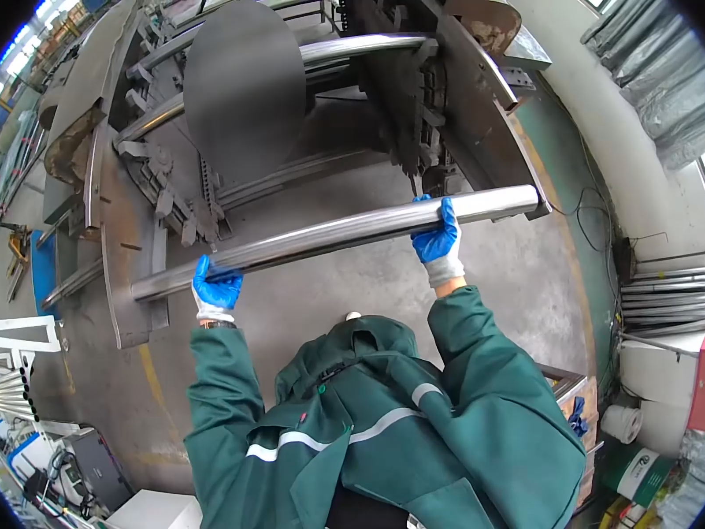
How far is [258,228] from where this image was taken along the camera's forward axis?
1.462m

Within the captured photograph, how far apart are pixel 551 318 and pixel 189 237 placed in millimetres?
1954

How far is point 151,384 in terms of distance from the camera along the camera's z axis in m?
1.231

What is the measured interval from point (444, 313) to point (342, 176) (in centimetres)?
114.0

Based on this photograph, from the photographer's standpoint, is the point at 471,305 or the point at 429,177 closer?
the point at 471,305

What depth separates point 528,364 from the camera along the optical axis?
9.80 inches

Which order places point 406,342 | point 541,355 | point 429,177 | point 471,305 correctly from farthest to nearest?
point 541,355 → point 429,177 → point 406,342 → point 471,305

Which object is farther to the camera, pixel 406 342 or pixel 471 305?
pixel 406 342

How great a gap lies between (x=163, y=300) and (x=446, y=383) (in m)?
0.647

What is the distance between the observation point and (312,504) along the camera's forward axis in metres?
0.160

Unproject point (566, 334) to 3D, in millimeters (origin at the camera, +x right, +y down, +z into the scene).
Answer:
(1442, 453, 1360)

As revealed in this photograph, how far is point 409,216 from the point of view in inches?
18.48

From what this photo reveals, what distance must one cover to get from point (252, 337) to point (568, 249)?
2.070m

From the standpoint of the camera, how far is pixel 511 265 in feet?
4.784

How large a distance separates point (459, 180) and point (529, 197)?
2.140 ft

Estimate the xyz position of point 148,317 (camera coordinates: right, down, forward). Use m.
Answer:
(-0.509, 0.125, 0.522)

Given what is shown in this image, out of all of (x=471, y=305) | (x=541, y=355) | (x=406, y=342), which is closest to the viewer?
(x=471, y=305)

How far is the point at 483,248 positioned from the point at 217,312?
1.479 meters

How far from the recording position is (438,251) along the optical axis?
1.516ft

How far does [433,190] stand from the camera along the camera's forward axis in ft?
3.602

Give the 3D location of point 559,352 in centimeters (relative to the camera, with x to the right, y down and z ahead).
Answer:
(138.0, 56.9, 134.1)

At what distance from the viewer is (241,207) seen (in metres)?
1.427
